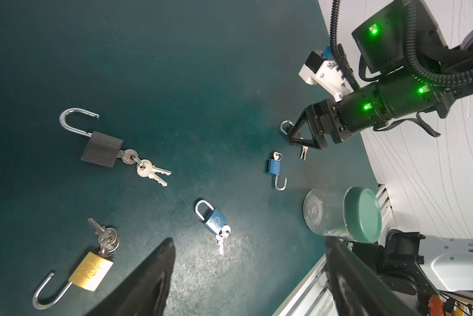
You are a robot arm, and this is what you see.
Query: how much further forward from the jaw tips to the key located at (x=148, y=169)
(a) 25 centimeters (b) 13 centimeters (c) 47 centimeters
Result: b
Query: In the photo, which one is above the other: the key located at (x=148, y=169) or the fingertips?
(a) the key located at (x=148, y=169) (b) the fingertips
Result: a
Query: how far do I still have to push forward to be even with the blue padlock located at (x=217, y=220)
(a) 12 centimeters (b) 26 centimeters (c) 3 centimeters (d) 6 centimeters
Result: a
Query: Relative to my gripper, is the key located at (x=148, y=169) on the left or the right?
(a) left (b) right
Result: a
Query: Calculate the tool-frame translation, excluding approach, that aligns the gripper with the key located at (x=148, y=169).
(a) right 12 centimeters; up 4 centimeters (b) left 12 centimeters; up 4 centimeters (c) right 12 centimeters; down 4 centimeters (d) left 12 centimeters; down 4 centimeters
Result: d
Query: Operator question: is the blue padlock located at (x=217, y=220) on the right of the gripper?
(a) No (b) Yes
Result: a
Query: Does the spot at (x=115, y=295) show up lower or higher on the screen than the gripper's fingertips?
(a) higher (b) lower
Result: b
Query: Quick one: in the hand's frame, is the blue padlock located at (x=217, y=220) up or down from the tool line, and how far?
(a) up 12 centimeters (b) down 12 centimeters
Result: b
